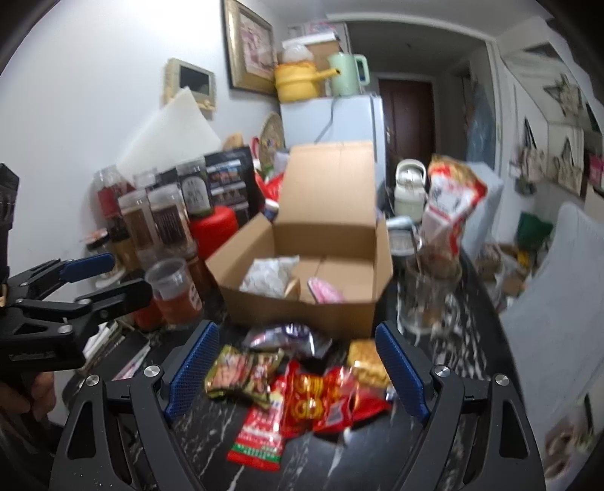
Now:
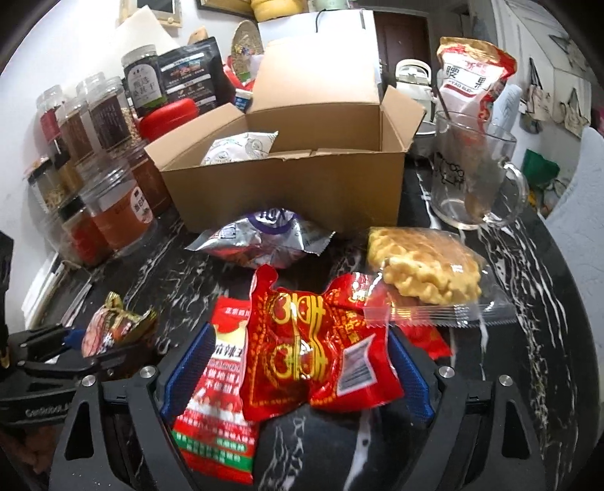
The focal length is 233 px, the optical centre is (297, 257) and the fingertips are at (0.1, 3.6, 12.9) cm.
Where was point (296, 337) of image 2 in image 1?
[308, 399]
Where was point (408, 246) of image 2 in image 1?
[368, 356]
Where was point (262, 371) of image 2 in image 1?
[290, 413]
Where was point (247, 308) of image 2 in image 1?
[283, 382]
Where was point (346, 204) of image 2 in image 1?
[340, 326]
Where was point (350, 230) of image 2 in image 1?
[342, 337]
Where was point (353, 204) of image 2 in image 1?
[344, 326]
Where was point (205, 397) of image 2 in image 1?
[257, 425]
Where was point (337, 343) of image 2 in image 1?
[328, 402]
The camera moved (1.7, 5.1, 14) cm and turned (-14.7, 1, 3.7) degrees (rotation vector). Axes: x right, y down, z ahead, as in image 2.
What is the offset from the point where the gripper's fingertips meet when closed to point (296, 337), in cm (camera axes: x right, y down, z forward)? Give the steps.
In image 1: (308, 399)
Lens distortion: too large to triangulate
Depth by eye ≈ 12.0 cm
Right of the camera ≈ 0.0 cm
Down from the camera ≈ 4.3 cm
From the fingertips = (right, down, depth) - fingertips = (0.0, 4.3, 12.0) - (0.1, 3.6, 12.9) = (-0.1, 0.7, -0.9) cm
If I closed now, would that point be between the fingertips? yes
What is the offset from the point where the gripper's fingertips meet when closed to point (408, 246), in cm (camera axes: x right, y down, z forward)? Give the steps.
In image 1: (368, 356)
Lens distortion: too large to triangulate
Depth by eye ≈ 12.7 cm
Right of the camera ≈ 6.6 cm
Down from the camera ≈ -0.7 cm
From the fingertips = (right, down, depth) - fingertips = (6.6, -0.7, 12.7) - (0.1, 3.6, 12.9) = (6.5, -4.3, -0.2) cm
If I closed now, would that point be between the fingertips? no
